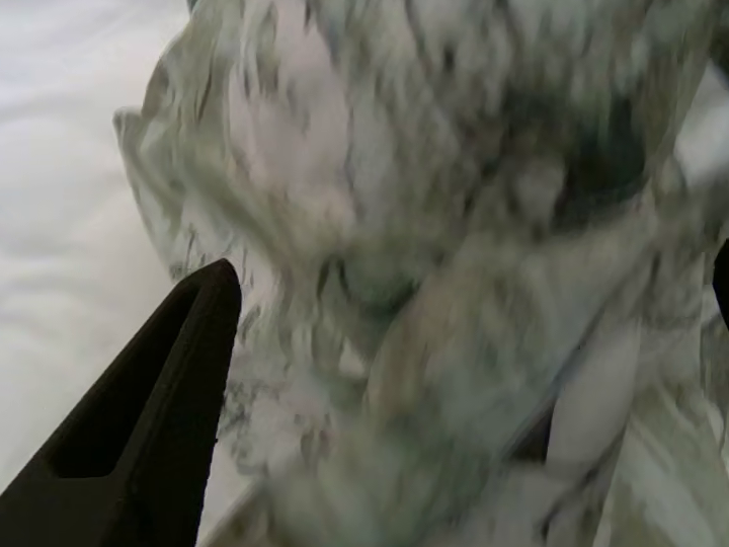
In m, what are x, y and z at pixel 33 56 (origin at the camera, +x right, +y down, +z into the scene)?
(-0.163, -0.107, 0.347)

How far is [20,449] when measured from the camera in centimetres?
26.3

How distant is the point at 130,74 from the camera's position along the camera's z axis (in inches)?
13.39

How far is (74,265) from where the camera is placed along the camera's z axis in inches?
11.47

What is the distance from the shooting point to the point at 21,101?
33.6cm

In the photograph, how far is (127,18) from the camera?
35.4 centimetres

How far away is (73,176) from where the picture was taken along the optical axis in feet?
1.036

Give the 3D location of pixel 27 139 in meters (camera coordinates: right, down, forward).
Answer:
(-0.156, -0.063, 0.326)

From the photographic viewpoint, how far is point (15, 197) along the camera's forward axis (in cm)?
31.2

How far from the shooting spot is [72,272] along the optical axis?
290 millimetres

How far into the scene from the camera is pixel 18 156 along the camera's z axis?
12.69 inches
